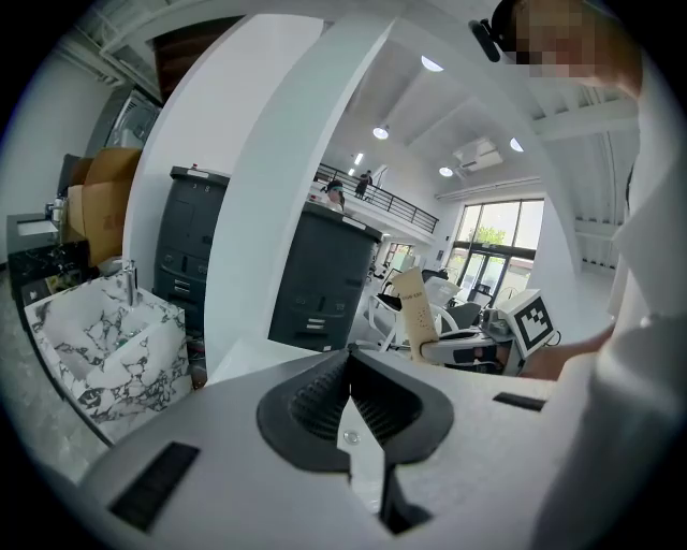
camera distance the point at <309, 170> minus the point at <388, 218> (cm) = -562
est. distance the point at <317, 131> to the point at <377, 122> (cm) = 620
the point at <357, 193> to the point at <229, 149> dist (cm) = 531
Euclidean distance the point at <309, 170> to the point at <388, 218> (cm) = 616
